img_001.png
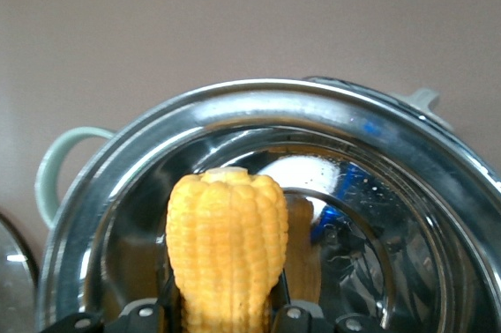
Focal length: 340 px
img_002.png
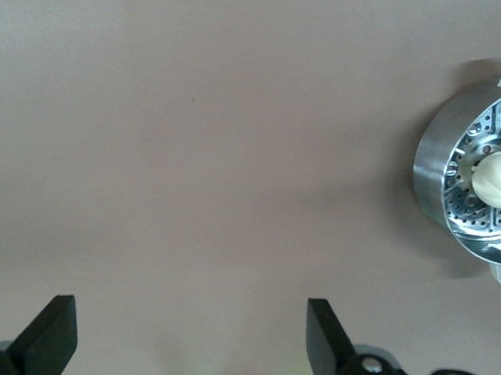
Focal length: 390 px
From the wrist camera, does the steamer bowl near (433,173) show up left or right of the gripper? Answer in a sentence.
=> Relative to the gripper, the steamer bowl near (433,173) is on the right.
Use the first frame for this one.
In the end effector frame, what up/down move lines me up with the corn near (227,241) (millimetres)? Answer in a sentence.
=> In the wrist view, the vertical jog that puts the tool tip in line with the corn near (227,241) is 36 mm up.
